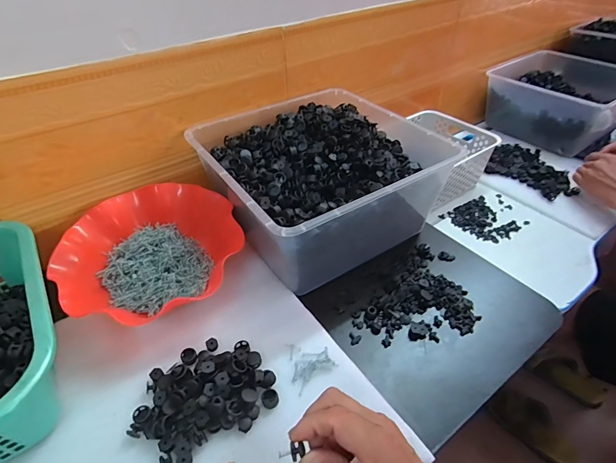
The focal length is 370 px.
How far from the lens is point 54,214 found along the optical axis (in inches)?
20.33

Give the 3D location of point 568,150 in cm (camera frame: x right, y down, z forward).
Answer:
(69.1, -21.4, 98.0)

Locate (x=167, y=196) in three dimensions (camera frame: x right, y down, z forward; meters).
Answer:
(-0.209, -0.052, 0.548)

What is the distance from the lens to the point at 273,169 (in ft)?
1.668

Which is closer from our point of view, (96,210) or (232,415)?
(232,415)

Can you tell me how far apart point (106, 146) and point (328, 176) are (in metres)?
0.315

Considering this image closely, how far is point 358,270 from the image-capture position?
511 millimetres

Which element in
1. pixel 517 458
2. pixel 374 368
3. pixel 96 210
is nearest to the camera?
pixel 374 368

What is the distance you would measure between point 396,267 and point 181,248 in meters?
0.302

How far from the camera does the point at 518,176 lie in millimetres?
878

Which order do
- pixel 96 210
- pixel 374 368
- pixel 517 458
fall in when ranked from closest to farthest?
1. pixel 374 368
2. pixel 96 210
3. pixel 517 458

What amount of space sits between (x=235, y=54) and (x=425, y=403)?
1.746 feet

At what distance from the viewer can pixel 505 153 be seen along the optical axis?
952 millimetres

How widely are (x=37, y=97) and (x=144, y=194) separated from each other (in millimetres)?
167

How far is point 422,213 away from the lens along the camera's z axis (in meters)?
0.556

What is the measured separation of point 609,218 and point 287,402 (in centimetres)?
77.0

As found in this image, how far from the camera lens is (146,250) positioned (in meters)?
0.502

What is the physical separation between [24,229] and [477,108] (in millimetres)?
1133

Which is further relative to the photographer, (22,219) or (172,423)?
(22,219)

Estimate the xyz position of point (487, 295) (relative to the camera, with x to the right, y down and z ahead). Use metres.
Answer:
(0.235, 0.084, 0.482)

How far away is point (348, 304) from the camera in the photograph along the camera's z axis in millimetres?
482

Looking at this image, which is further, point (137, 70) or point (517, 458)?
point (517, 458)

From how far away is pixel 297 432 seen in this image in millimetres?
280
